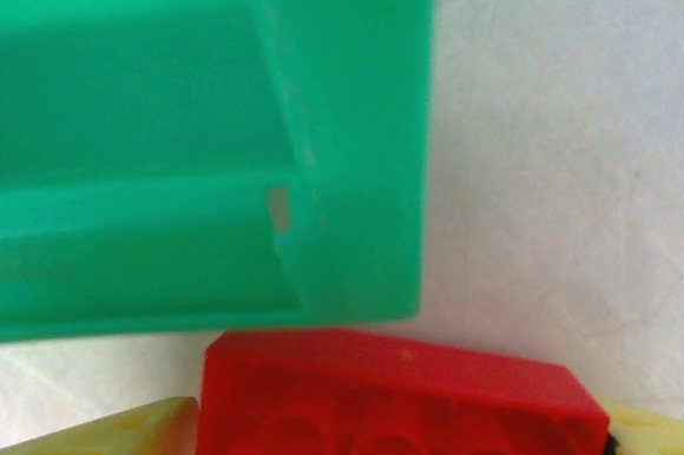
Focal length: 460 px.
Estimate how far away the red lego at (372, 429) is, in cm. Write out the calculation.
True span ≈ 6.2 cm
Opposite edges: (199, 429), (606, 429)
Apparent span = 606 − 199 = 407 px
Distance = focal length × true span / apparent span = 460 × 6.2 / 407 = 7.0 cm
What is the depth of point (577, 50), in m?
0.084
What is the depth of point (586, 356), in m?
0.093
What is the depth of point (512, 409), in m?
0.069
